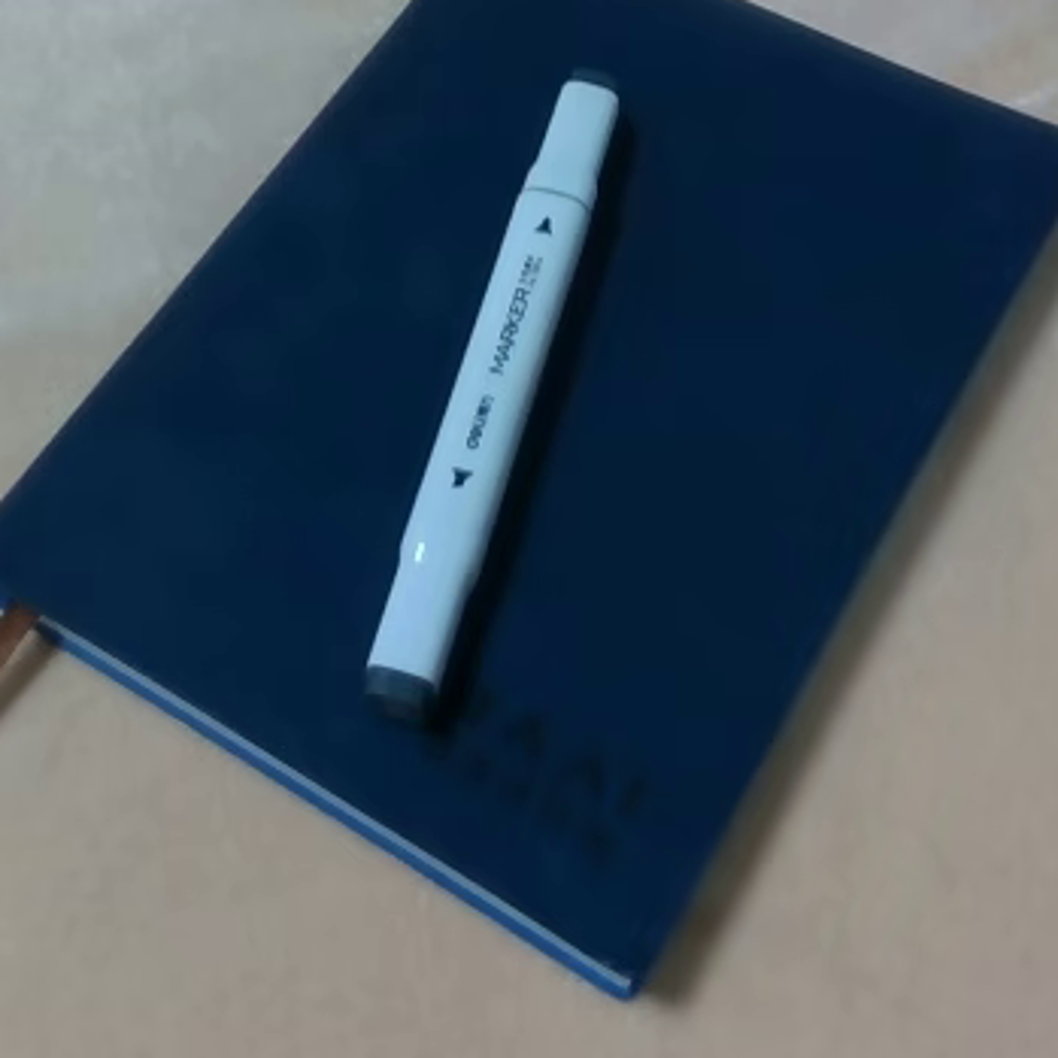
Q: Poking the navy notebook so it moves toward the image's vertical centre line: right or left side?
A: Right.
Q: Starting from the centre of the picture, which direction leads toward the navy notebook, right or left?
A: Right.
